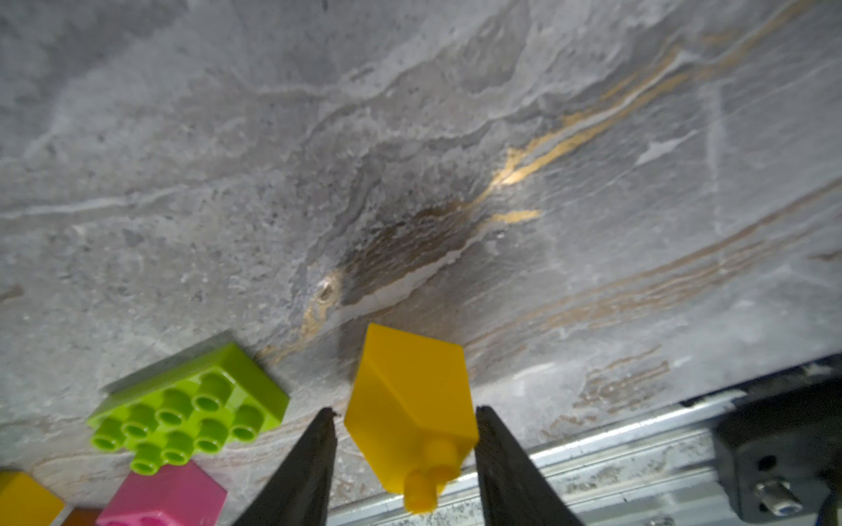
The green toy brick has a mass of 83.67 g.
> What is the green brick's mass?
The green brick's mass is 83.67 g.
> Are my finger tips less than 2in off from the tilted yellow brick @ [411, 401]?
yep
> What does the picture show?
A gripper's two black fingers are around a yellow toy brick above a grey marbled surface, with green, pink and other toy bricks at the lower left and a metal rail at the lower right.
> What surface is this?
Grey marbled surface with white and golden-brown veins
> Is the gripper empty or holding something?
Holding something
